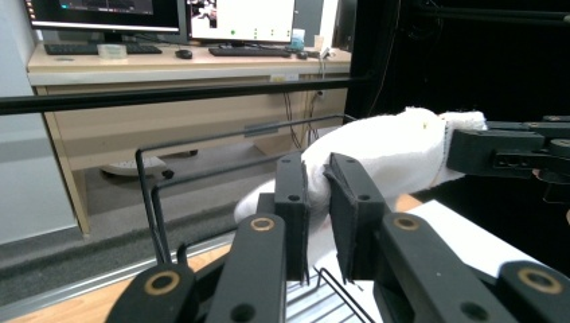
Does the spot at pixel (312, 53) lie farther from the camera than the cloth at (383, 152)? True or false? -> true
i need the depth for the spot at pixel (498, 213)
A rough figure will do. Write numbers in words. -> one hundred eighteen centimetres
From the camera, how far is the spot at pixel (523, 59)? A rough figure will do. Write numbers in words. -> one hundred six centimetres
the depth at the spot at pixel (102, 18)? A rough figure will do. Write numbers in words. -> one hundred thirty-three centimetres
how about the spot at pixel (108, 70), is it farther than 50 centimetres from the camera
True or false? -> true
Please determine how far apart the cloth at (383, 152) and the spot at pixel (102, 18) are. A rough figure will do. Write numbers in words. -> one hundred sixty-three centimetres
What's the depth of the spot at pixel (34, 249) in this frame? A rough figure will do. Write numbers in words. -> one hundred twenty centimetres
